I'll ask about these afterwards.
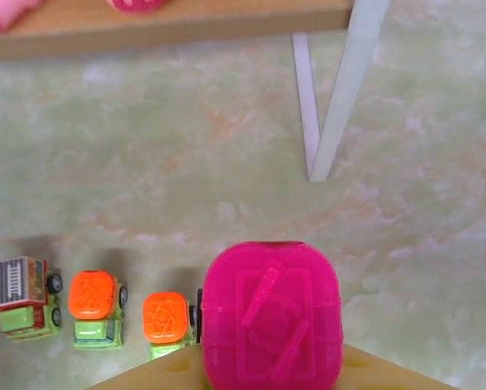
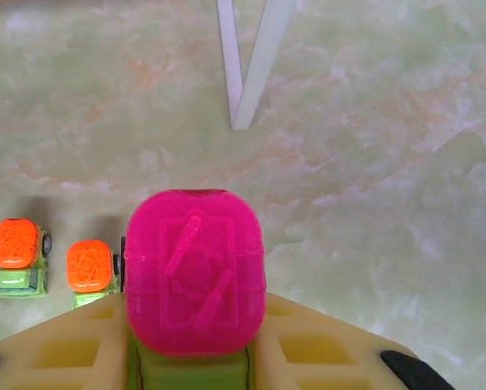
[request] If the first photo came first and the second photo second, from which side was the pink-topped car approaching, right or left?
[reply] right
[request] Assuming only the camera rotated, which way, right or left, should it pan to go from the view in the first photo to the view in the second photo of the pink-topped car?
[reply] right
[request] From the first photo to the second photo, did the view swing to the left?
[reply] no
